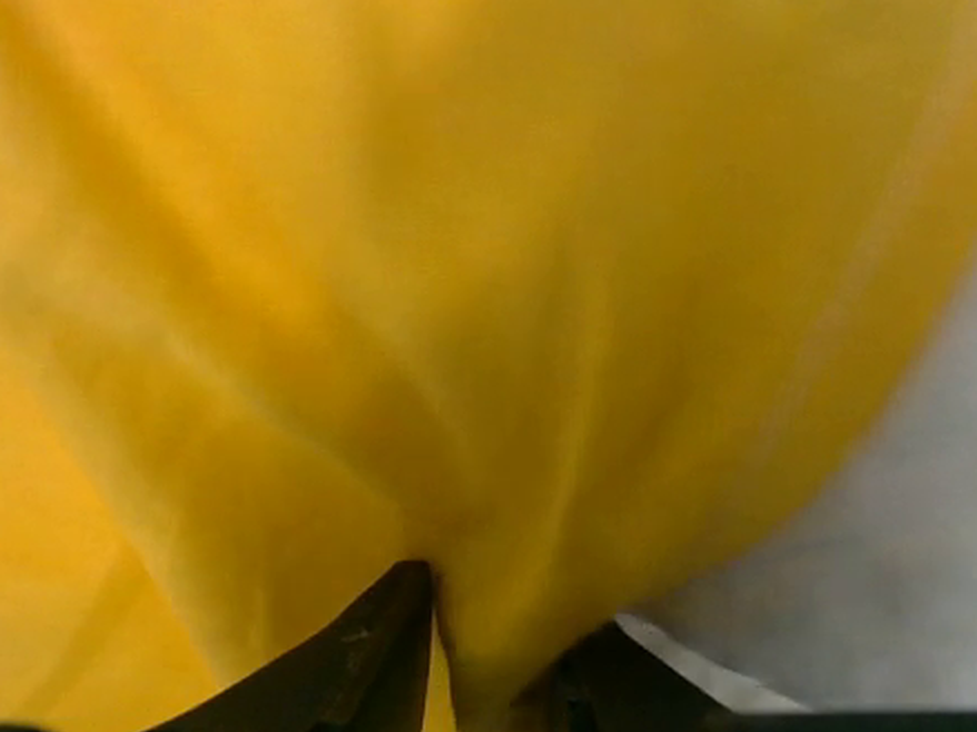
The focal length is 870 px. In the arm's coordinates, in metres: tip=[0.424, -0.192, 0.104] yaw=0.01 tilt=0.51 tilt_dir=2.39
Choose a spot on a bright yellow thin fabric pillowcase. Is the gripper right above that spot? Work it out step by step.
Bright yellow thin fabric pillowcase: at (250, 272)
Spot straight below the gripper: (481, 579)
Error right in the picture ≈ -0.045 m
Error up in the picture ≈ 0.046 m
Picture right, in the arm's axes = (cos(yaw), sin(yaw)) = (cos(0.01), sin(0.01)) = (1.000, 0.010)
Picture up, in the arm's axes = (-sin(yaw), cos(yaw)) = (-0.010, 1.000)
Move = error right × picture right + error up × picture up = -0.045 × (1.000, 0.010) + 0.046 × (-0.010, 1.000) = (-0.045, 0.046) m
Target = tip + move = (0.424, -0.192) + (-0.045, 0.046) = (0.379, -0.146) m
Distance to move = √((-0.045)² + 0.046²) = 0.064 m
Lined up (within 0.02 m)? 0.064 ≥ 0.02, so no
